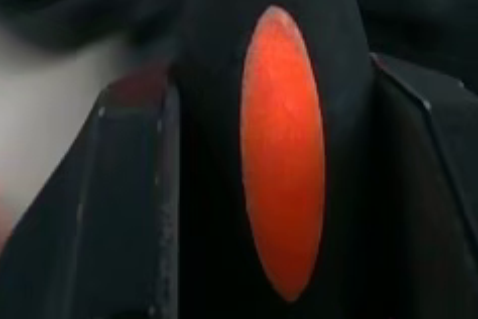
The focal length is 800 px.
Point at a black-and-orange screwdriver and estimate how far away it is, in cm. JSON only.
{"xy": [279, 105], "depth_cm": 7.8}
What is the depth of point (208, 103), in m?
0.081
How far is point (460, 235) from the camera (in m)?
0.062
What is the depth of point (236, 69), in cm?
8.0
